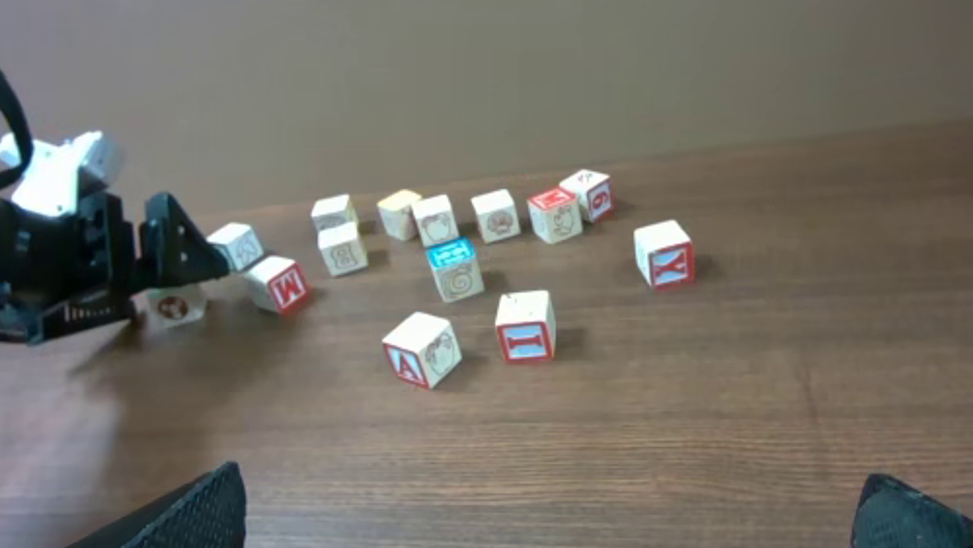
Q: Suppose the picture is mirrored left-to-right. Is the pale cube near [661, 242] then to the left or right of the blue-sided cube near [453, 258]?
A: left
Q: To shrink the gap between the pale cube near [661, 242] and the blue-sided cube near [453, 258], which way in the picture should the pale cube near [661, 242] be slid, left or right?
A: left
